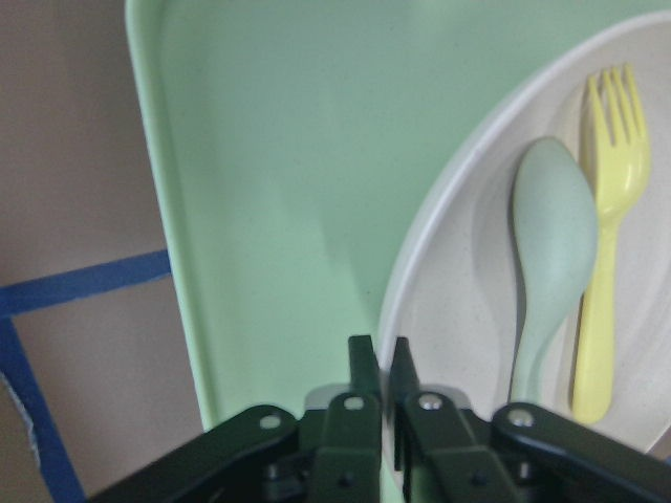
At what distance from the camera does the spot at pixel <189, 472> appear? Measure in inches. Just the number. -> 3.5
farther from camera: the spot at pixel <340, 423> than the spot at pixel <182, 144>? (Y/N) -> N.
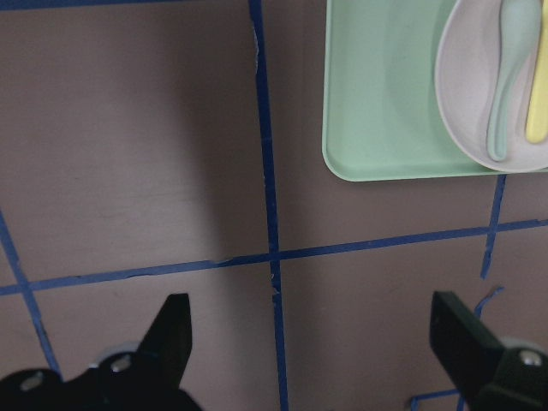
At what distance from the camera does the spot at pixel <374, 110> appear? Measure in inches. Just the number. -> 14.2
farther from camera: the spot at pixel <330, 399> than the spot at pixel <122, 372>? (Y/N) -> Y.
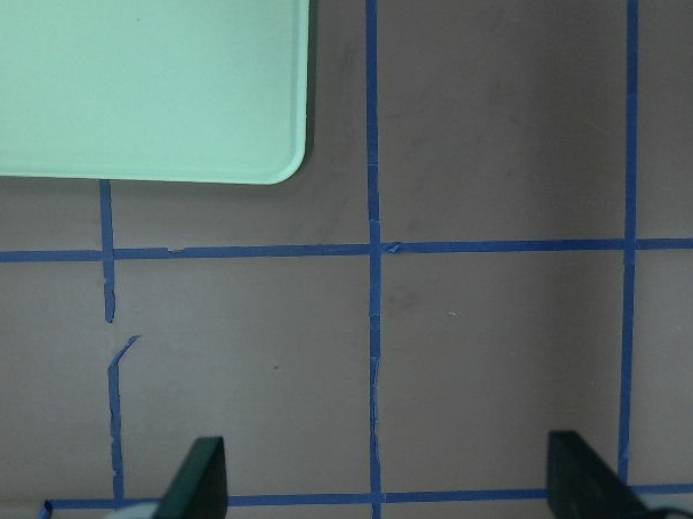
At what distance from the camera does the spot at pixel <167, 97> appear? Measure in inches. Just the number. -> 18.5
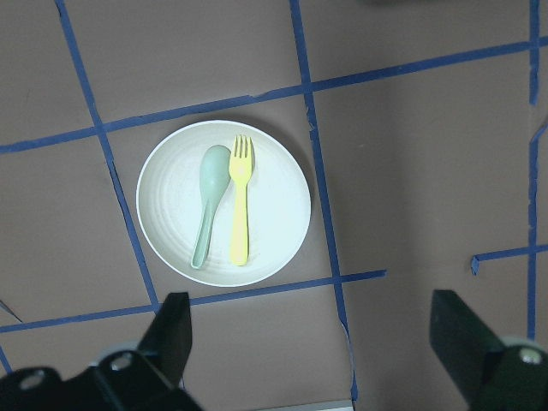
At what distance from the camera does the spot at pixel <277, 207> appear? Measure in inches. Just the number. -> 18.7
